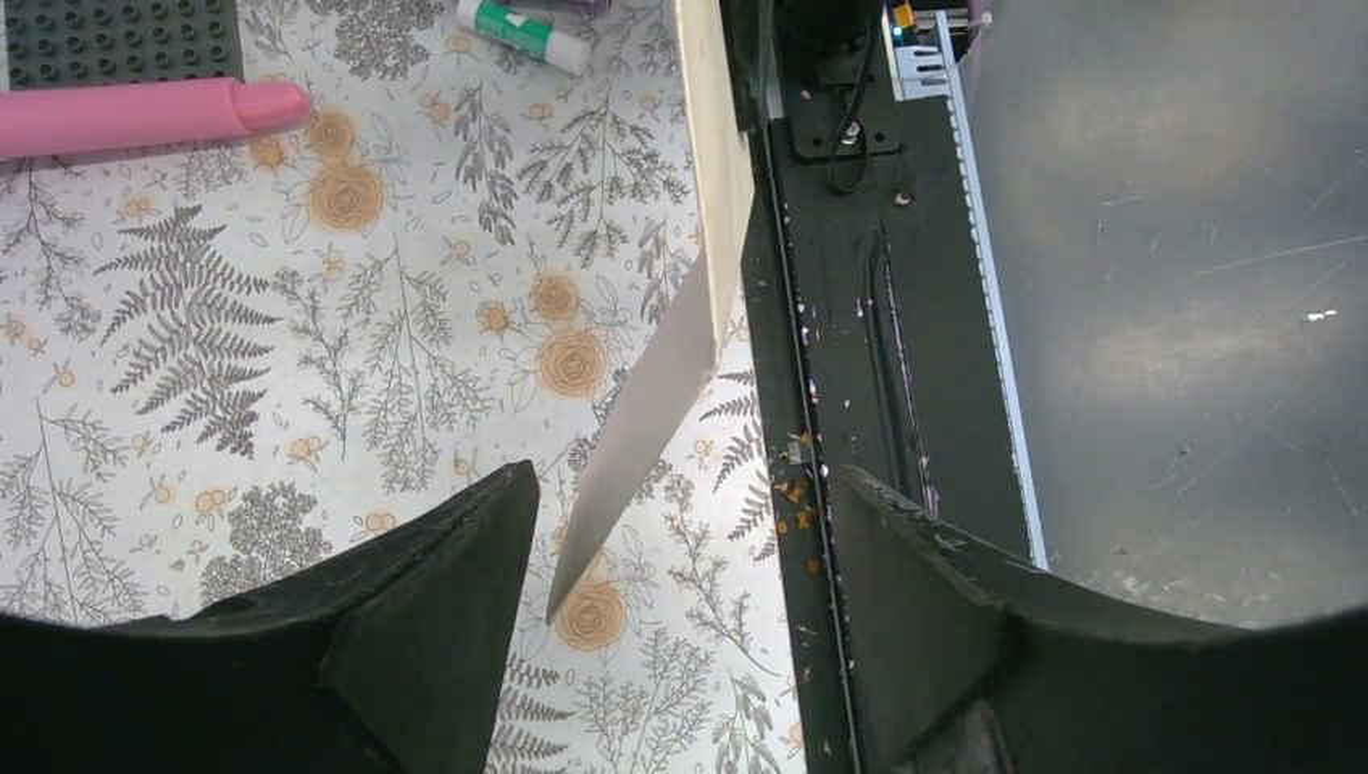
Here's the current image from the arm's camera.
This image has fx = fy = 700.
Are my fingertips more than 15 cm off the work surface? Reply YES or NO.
YES
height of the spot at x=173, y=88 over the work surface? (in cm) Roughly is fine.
Its height is 3 cm.
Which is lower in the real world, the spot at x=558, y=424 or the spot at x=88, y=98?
It's the spot at x=558, y=424.
